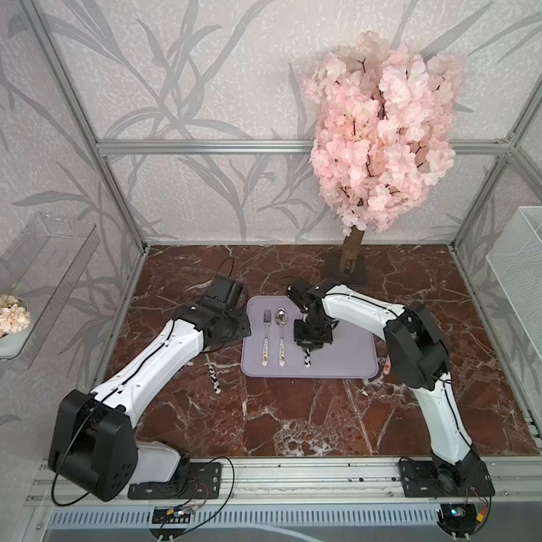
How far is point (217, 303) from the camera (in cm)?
65.0
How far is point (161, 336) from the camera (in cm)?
53.7
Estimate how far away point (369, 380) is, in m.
0.903
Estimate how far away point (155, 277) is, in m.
1.141
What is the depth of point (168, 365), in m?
0.505
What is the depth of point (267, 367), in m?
0.923
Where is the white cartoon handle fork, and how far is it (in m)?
(268, 315), 1.029 m
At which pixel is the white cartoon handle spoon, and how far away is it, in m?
(281, 314), 1.009 m
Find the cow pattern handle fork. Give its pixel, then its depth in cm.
(217, 390), 87.4 cm
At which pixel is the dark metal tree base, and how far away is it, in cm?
(332, 263), 117.3 cm
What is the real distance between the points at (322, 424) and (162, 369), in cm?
49.5
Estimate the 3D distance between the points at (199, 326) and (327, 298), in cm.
27.7
